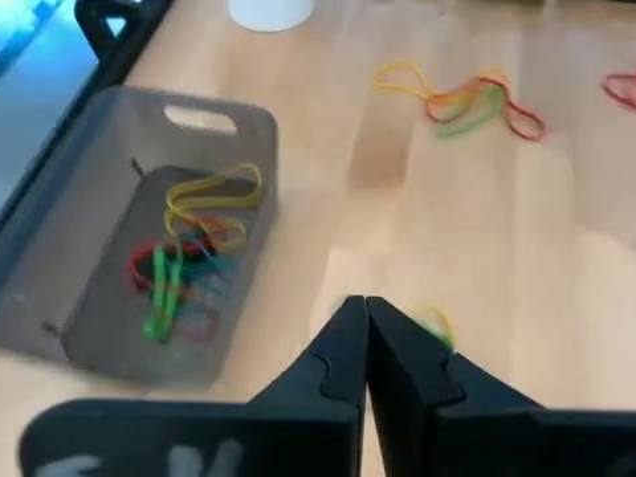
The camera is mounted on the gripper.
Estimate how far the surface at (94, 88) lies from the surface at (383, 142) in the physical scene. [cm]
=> 28.1 cm
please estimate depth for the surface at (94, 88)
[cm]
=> 41.0 cm
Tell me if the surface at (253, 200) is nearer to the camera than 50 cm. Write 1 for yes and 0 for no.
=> 1
